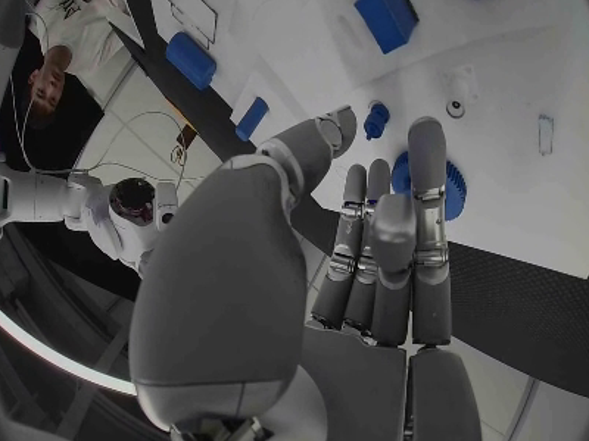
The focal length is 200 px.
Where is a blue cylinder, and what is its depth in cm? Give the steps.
Location: (246, 127)
Edge pixels: (239, 137), (262, 102)
Apparent span = sqrt((262 - 239)^2 + (137 - 102)^2) = 42 px
Actual span ≈ 3.6 cm
Depth = focal length * actual span / apparent span = 200 * 3.6 / 42 = 17.1 cm
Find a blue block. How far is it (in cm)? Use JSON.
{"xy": [388, 13], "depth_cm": 5.5}
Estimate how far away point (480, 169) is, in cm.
9.7
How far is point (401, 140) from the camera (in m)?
0.132
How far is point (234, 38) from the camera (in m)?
0.151
